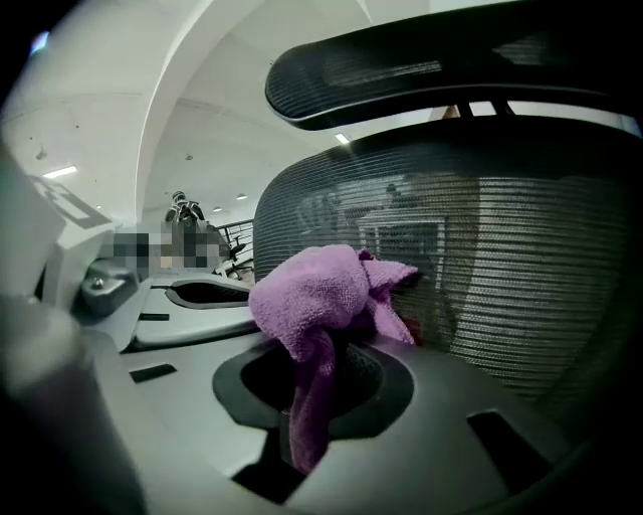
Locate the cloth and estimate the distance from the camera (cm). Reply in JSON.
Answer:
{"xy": [316, 292], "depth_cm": 7.7}

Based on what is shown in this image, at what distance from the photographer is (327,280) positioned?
0.08 meters

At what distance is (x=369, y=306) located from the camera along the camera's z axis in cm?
9.1

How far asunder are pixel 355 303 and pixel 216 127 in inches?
165.62

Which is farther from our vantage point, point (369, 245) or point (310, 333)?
point (369, 245)

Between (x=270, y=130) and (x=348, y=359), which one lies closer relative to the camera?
(x=348, y=359)

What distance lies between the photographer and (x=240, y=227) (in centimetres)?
362.3

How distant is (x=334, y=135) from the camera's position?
3.85 metres

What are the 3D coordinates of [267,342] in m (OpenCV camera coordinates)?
(-0.027, 0.047, 0.070)

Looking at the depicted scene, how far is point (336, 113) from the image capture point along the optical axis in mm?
84

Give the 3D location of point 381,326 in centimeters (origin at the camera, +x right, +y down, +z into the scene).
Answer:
(4.0, 4.8, 8.8)

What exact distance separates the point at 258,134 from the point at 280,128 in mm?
582

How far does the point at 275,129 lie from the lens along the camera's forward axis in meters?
3.13

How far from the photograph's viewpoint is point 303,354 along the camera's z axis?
2.90 inches

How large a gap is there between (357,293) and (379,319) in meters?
0.03

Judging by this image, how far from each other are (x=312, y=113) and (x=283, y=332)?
0.15 m

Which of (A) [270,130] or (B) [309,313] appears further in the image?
(A) [270,130]

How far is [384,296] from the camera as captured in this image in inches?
3.73
